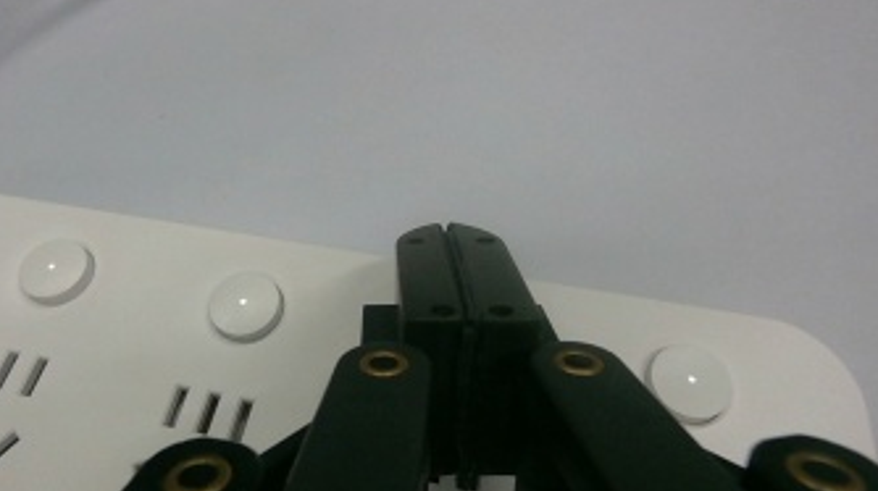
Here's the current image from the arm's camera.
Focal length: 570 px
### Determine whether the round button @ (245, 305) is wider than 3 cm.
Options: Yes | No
No

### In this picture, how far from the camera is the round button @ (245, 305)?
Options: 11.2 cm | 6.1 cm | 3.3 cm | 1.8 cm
11.2 cm

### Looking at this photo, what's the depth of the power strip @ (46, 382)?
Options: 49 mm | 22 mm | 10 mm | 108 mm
108 mm

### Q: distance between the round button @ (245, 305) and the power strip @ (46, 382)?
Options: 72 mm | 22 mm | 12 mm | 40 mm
40 mm

